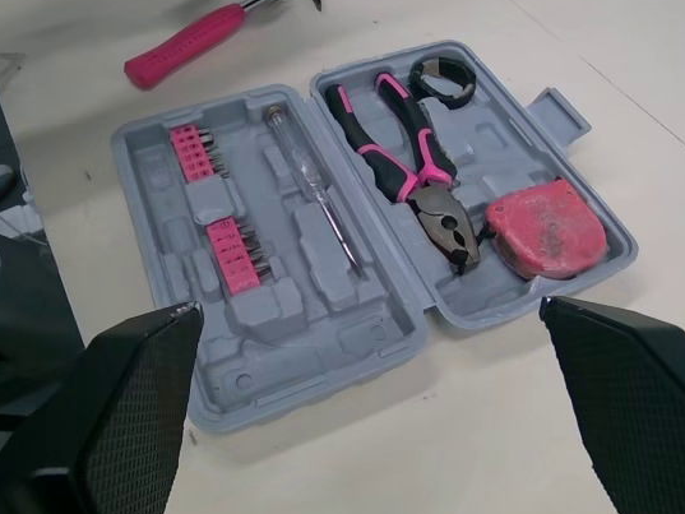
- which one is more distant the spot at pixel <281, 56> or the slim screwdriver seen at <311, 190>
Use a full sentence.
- When the spot at pixel <281, 56> and the slim screwdriver seen at <311, 190> are compared by camera distance, the farther is the spot at pixel <281, 56>.
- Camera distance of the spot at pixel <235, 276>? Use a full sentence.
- From the viewpoint of this photo, the spot at pixel <235, 276> is 0.263m away.
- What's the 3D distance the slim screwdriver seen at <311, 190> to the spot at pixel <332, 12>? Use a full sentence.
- The straight-line distance between the slim screwdriver seen at <311, 190> and the spot at pixel <332, 12> is 0.209m.
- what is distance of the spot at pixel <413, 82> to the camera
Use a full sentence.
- Measured from the camera, the spot at pixel <413, 82> is 0.351m away.
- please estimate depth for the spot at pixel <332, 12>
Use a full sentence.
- The spot at pixel <332, 12> is at a depth of 0.424m.
